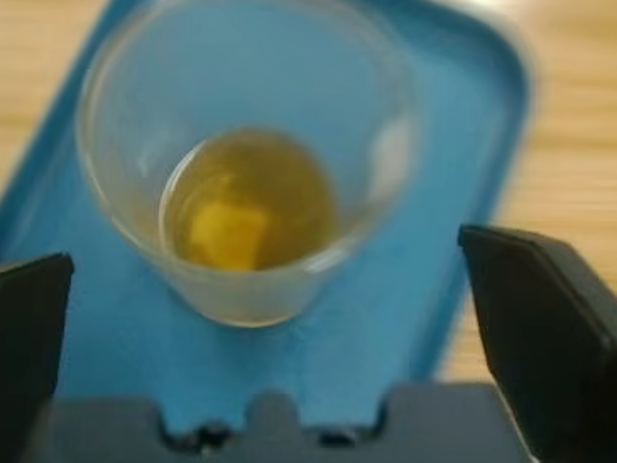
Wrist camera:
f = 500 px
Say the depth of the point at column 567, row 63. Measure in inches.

9.1

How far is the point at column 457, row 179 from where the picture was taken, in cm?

20.7

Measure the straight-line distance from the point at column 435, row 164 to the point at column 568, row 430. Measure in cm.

13.9

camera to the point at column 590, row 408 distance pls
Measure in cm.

7.9

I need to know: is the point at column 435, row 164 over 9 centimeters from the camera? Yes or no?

yes

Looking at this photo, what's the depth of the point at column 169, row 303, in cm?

18.1

